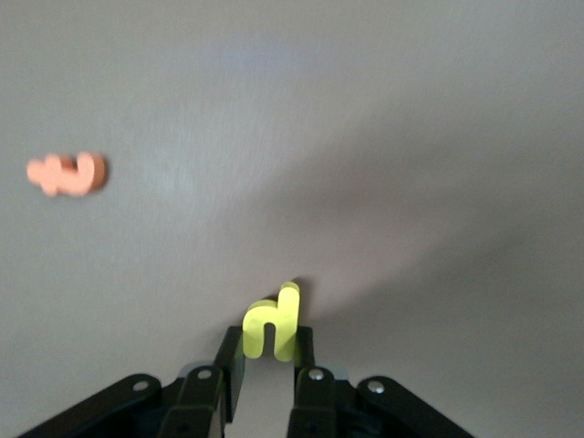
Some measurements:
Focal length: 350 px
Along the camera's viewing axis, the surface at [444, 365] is 162 mm out.
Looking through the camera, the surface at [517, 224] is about 151 mm away.
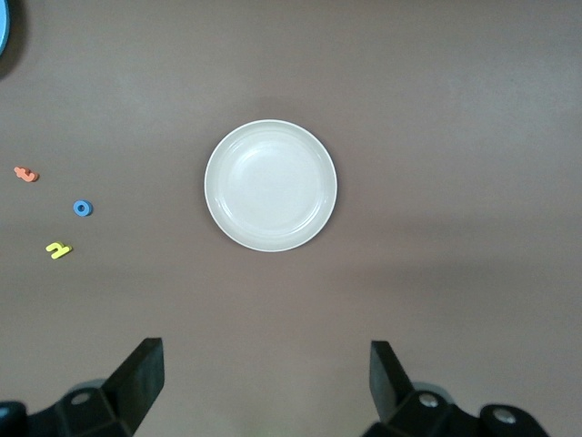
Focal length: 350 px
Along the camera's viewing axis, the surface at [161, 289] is 588 mm out.
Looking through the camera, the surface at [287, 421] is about 636 mm away.
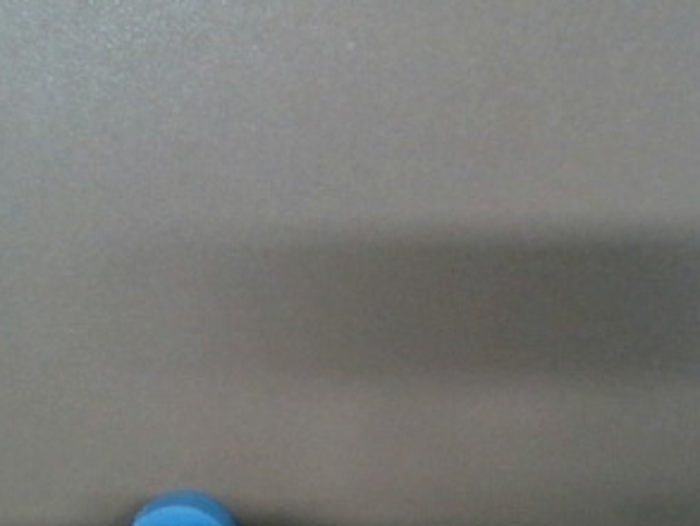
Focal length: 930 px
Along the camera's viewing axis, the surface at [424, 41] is 188 mm out.
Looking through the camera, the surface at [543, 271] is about 194 mm away.
